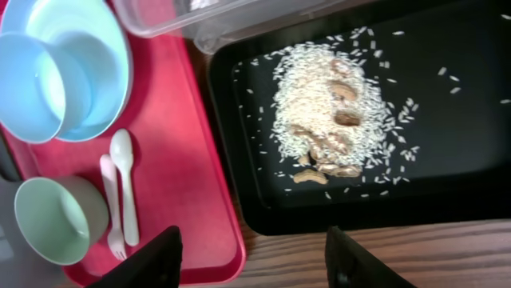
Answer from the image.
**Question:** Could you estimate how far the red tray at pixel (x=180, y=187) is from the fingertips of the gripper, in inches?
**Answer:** 9.4 inches

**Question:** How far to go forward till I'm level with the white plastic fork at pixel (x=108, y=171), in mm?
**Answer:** 212 millimeters

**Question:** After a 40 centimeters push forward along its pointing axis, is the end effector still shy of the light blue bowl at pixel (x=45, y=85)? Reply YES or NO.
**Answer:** NO

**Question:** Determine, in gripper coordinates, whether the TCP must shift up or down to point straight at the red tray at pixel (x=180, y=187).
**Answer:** down

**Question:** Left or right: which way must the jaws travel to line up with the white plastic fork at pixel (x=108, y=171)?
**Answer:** left

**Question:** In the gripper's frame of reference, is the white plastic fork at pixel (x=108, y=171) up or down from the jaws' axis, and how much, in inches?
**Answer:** down by 3.9 inches

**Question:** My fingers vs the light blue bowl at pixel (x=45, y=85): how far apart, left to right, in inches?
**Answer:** left by 10.6 inches

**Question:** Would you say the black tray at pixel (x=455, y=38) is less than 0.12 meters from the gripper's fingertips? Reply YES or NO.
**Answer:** NO

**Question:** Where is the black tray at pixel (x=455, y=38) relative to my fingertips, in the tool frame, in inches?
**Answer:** right by 6.6 inches, up by 2.4 inches, forward by 6.3 inches

